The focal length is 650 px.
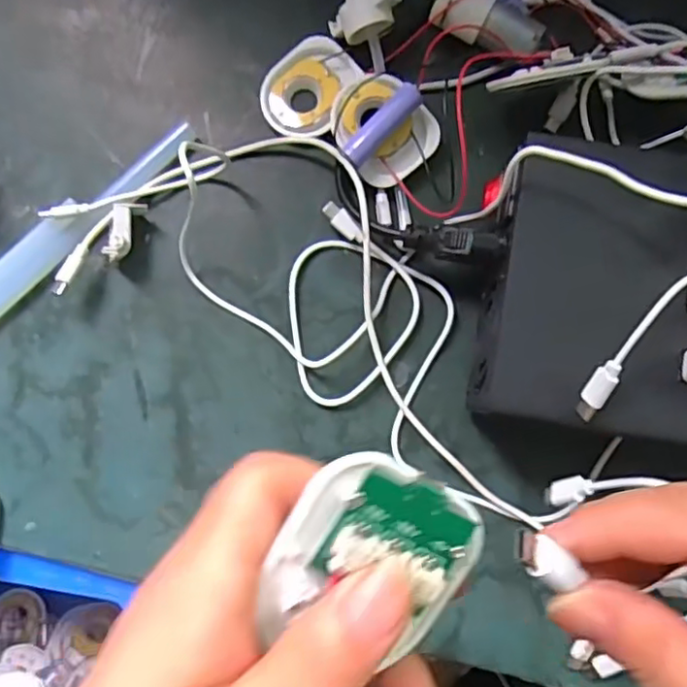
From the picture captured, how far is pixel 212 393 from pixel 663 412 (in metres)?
0.225

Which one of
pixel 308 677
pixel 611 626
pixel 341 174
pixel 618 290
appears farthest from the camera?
pixel 341 174

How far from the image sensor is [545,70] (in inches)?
12.76

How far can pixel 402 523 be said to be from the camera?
15.7 cm

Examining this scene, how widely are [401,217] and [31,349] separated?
0.725 feet

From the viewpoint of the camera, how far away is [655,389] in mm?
273

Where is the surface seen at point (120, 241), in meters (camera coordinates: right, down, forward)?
(-0.118, -0.054, 0.345)

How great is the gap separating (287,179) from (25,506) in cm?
23.3

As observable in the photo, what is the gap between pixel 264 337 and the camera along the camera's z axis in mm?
359

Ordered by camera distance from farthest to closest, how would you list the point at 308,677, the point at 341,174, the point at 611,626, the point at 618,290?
the point at 341,174, the point at 618,290, the point at 611,626, the point at 308,677

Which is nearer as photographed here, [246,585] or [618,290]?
[246,585]

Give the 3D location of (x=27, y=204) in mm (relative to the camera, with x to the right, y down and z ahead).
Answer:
(-179, -79, 369)

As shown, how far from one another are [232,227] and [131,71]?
0.354 ft

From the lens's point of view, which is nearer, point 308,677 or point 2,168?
point 308,677

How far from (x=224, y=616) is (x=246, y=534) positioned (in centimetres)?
1.8

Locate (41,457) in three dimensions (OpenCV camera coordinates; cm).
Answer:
(-16.8, 6.3, 36.1)

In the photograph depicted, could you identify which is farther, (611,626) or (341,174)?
(341,174)

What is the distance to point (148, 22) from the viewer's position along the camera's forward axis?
375mm

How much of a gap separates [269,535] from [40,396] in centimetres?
26.0

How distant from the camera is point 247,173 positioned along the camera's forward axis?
0.369m

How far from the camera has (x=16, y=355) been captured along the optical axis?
0.367 meters

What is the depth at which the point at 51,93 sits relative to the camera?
0.372m

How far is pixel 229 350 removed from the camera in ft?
1.184
